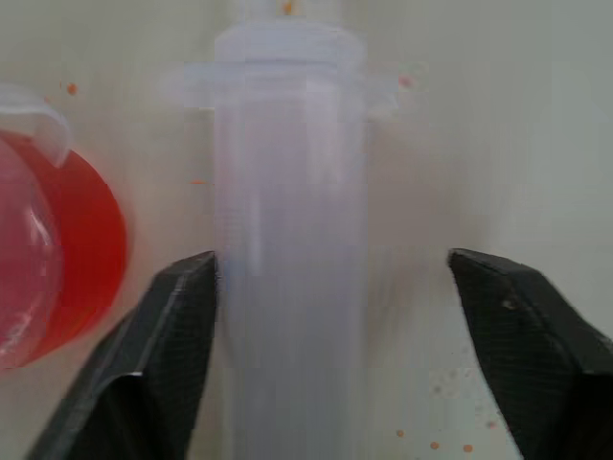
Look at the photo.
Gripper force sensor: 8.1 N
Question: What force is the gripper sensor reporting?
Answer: The gripper force sensor reports 8.1 N.

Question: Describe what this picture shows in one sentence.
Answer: Two black gripper fingers reach toward a cloudy, translucent tube with a flanged top, with a round red object at the left and small reddish specks on the pale surface.

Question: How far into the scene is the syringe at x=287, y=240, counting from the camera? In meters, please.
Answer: 0.090 metres

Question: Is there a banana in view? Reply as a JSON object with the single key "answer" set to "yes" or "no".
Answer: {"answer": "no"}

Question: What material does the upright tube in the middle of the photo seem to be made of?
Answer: It seems to be made of translucent plastic.

